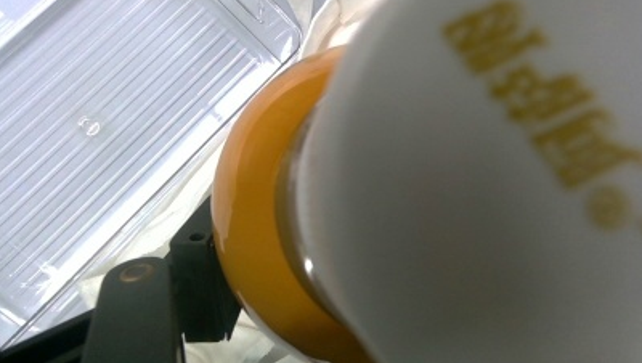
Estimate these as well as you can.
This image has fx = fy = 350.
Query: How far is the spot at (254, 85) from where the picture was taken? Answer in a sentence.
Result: It's 256 mm away.
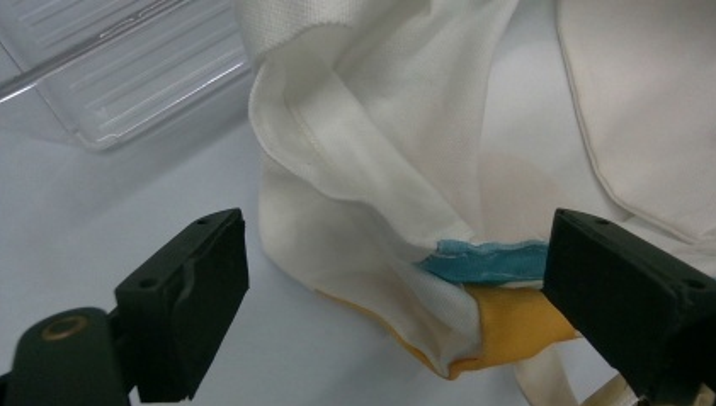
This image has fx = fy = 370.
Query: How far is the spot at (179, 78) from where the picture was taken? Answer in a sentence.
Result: It's 167 mm away.
